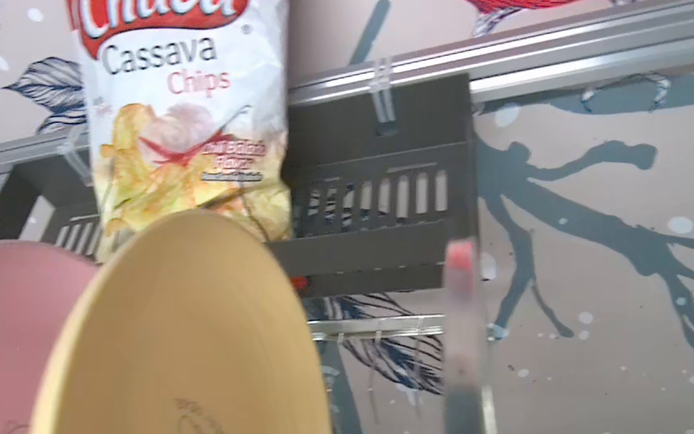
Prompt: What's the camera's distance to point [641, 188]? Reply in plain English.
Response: In camera coordinates, point [641, 188] has a depth of 47 cm.

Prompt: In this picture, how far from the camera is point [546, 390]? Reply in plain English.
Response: The range from the camera to point [546, 390] is 59 cm.

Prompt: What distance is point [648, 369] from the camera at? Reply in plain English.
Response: The z-distance from the camera to point [648, 369] is 55 cm.

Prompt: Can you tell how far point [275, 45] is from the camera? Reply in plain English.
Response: The range from the camera to point [275, 45] is 38 cm.

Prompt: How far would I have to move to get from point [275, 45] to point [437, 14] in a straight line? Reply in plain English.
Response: The direct distance between point [275, 45] and point [437, 14] works out to 13 cm.

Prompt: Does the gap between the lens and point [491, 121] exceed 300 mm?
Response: yes

